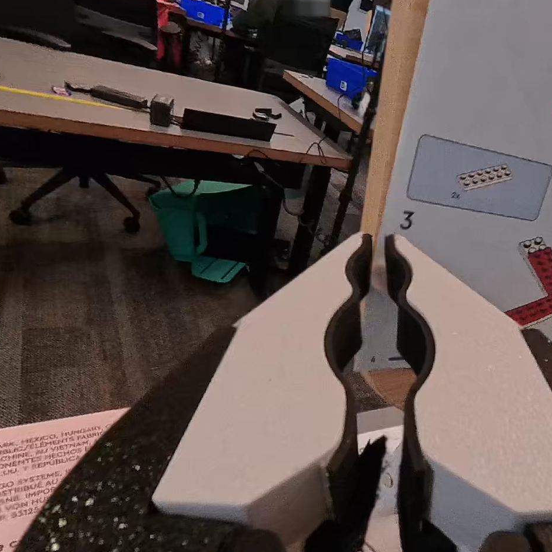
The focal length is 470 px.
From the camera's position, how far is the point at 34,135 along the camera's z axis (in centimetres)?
130.4

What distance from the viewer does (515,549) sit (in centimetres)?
5.3

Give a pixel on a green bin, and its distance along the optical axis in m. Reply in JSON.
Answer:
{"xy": [205, 217], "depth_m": 2.058}

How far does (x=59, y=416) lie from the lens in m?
1.368

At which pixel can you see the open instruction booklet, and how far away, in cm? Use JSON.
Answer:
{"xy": [548, 89], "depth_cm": 14.5}

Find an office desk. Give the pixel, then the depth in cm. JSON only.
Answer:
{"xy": [59, 100], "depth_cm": 134.0}

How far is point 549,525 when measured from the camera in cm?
5.5

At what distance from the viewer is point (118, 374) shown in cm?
152.1

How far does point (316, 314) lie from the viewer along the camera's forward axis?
0.100m

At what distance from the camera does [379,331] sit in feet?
0.534

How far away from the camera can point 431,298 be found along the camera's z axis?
0.325 ft
